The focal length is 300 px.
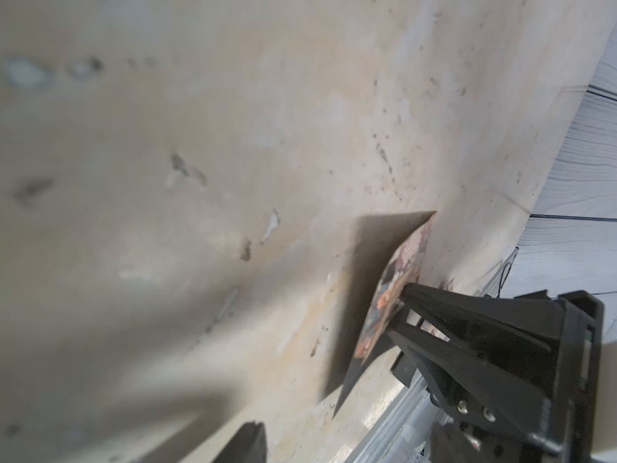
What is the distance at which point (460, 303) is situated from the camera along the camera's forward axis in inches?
5.91

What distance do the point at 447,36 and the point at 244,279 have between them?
0.101 metres

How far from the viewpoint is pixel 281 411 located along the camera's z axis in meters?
0.118

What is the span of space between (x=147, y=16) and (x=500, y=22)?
0.148 meters

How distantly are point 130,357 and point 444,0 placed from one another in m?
0.125

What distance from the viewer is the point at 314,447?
0.528 feet

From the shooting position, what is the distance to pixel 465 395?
158 mm

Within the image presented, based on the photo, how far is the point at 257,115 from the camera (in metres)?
0.065

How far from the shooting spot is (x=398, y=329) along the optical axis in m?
0.153

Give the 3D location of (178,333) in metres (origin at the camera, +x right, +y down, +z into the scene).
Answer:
(-0.029, 0.022, 0.070)

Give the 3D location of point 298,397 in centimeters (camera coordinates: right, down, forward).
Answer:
(-0.3, 6.5, 12.3)

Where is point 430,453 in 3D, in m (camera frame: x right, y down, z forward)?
(0.038, 0.064, 0.085)

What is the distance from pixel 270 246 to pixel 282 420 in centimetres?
7.9

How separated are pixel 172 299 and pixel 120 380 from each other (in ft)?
0.058

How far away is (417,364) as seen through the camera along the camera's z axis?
0.166 meters

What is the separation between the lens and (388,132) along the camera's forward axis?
10.1 cm

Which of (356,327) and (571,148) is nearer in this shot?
(356,327)

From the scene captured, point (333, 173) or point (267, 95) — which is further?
point (333, 173)

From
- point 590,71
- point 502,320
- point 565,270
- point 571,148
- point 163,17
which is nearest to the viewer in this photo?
point 163,17

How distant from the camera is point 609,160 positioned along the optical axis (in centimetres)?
48.5

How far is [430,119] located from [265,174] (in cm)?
8.0

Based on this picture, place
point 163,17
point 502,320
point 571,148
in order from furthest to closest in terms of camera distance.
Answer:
point 571,148 → point 502,320 → point 163,17

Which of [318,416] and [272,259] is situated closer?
[272,259]
